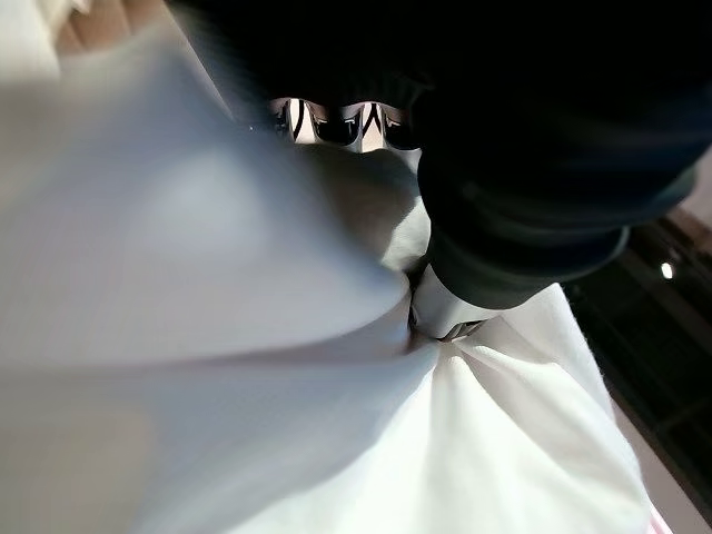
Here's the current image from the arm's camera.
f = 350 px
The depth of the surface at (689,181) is 4.9 centimeters.
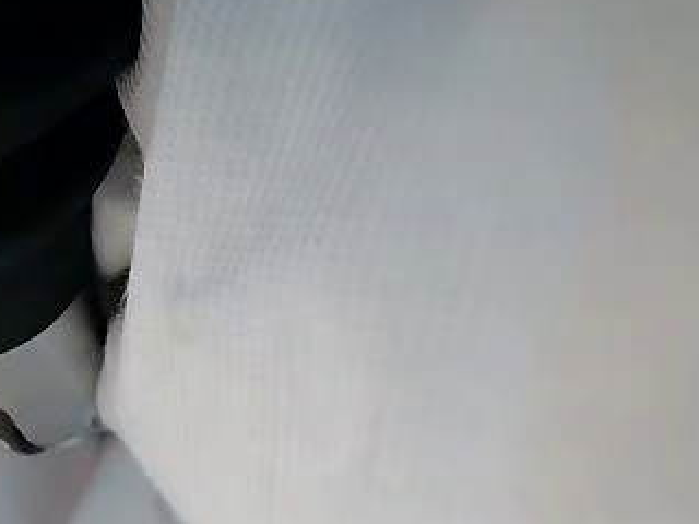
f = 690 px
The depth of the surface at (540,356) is 6.5 centimeters.
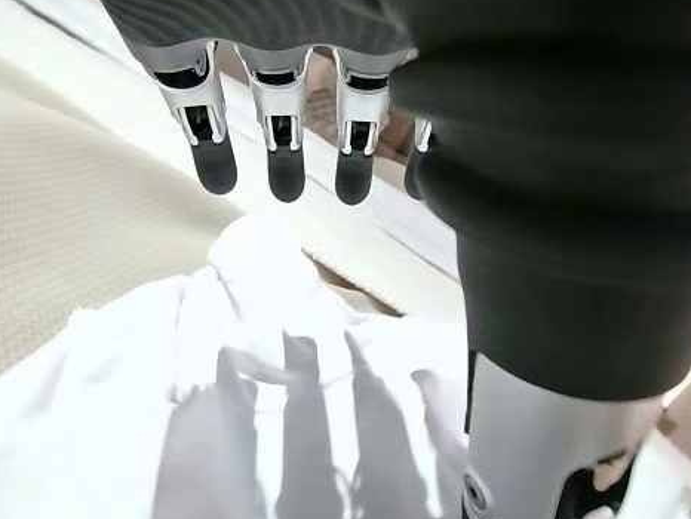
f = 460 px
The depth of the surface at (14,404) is 10.5 centimeters.
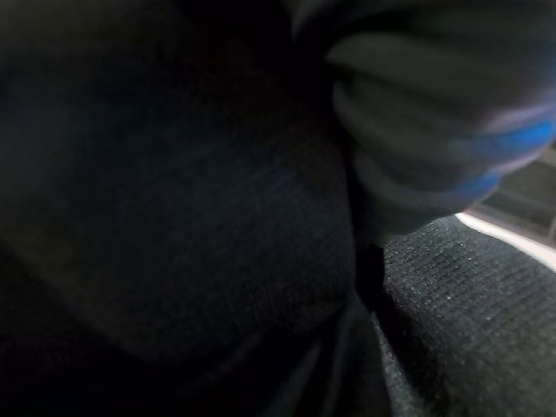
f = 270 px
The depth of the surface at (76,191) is 6.9 centimeters.
